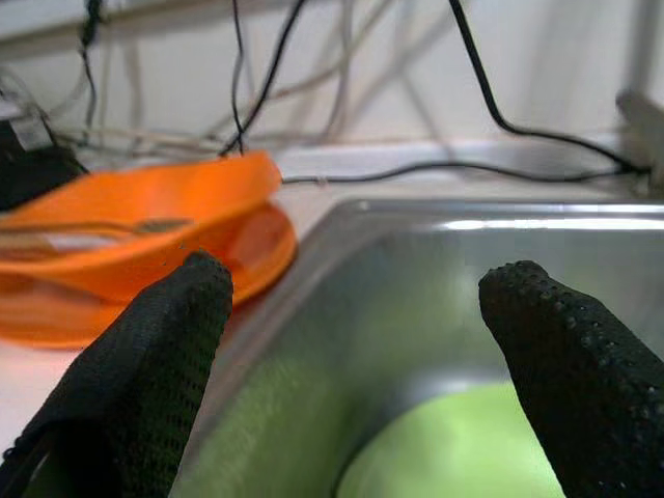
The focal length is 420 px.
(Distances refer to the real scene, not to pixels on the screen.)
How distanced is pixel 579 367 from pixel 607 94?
36.9 centimetres

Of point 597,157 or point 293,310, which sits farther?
point 597,157

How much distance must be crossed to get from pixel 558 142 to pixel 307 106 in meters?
0.245

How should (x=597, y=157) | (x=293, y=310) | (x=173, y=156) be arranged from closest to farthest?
(x=293, y=310)
(x=597, y=157)
(x=173, y=156)

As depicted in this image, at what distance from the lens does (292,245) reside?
0.294m

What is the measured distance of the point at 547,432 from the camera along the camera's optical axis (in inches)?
2.98

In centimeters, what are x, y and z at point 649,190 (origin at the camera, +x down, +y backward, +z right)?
(-4.3, -31.3, 24.2)

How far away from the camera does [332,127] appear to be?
44.2 cm

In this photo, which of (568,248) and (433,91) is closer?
(568,248)

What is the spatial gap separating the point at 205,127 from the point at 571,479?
0.502m

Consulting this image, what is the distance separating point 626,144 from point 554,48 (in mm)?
101

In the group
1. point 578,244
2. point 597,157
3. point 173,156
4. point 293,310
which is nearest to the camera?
point 293,310

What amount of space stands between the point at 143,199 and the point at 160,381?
1.031 ft

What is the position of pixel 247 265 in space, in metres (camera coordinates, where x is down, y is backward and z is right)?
(0.013, -0.291, -0.059)

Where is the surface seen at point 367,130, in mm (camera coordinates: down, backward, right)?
(-121, -432, 38)

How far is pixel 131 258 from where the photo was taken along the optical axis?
20.1 centimetres

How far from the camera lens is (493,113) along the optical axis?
306 millimetres

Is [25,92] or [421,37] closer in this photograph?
[421,37]

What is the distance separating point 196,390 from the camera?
7.9 centimetres

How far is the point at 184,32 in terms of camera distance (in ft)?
1.495

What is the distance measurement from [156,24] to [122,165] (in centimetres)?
19.2

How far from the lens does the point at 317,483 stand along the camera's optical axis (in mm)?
270

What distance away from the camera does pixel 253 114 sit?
38.3 cm
